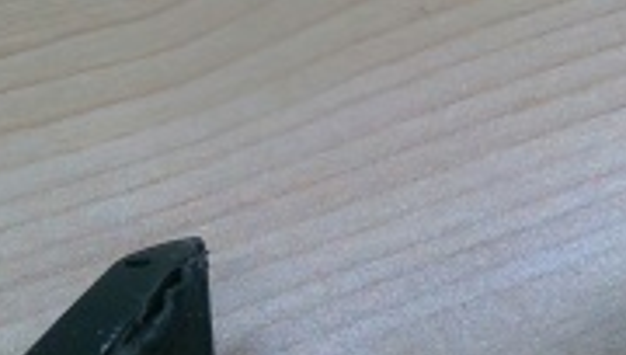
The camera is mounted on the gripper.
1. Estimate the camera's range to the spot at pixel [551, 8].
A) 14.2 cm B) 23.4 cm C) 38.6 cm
A
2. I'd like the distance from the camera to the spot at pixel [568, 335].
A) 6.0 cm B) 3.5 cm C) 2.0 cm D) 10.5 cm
D
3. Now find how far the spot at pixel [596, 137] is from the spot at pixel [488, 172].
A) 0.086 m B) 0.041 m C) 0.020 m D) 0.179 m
C
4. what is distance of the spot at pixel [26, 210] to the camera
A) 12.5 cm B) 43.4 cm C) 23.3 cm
A
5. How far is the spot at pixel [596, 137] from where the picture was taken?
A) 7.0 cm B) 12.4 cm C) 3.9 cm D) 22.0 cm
B
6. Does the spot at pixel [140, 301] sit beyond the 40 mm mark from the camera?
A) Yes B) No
A
